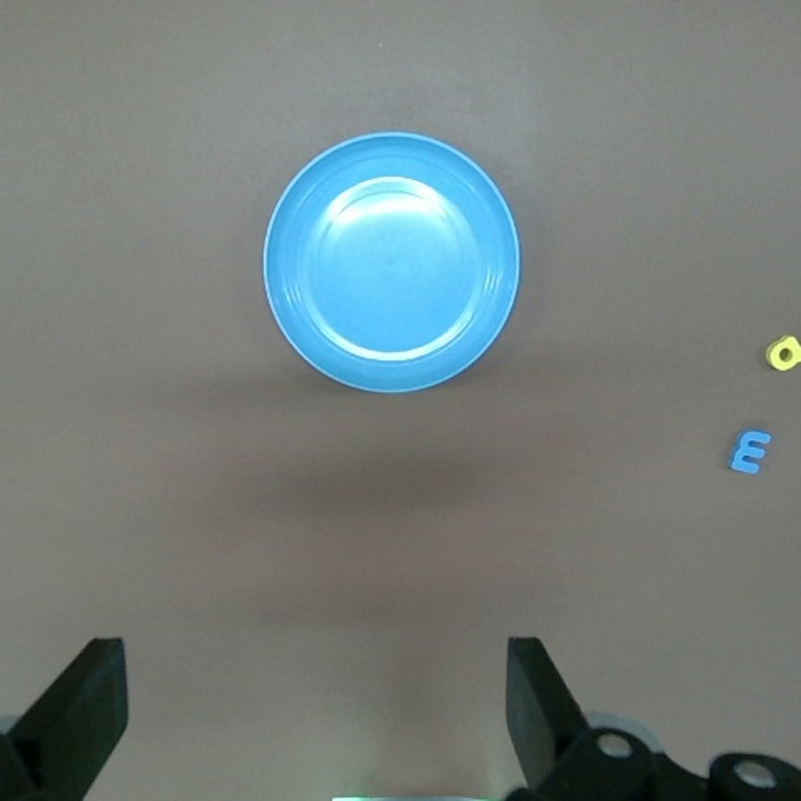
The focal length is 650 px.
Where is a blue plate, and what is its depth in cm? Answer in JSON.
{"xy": [392, 251], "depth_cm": 51.3}
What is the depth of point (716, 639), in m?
0.598
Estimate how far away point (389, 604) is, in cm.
59.7
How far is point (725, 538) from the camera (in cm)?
57.2
